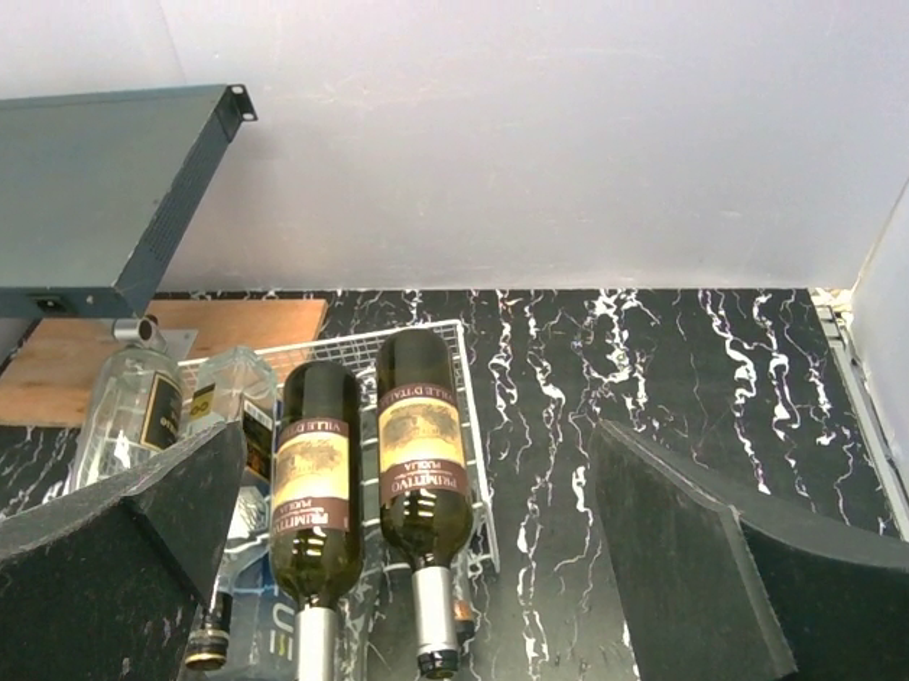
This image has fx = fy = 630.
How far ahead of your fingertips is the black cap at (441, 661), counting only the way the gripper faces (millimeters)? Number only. 28
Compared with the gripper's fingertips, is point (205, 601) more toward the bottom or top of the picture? bottom
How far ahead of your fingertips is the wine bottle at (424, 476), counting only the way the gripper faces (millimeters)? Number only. 154
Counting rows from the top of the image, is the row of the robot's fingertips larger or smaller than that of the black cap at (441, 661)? smaller
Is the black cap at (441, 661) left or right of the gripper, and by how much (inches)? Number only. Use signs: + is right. +0.6
